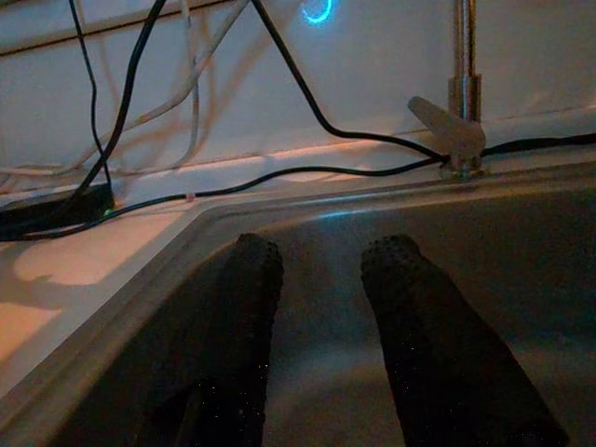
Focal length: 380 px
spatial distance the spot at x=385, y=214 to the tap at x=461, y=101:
12.5 cm.
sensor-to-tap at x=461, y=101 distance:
33.8 cm.
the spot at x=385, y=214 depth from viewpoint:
33.9 cm.
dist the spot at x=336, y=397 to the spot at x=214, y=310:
33.3 cm.
